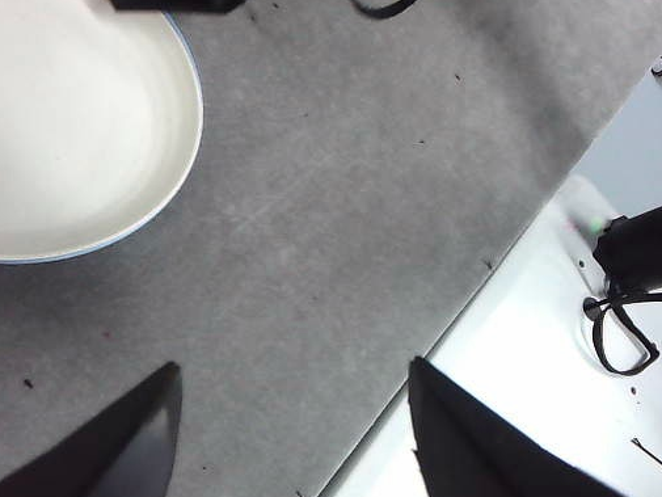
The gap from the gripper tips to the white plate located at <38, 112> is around 27.1 centimetres.
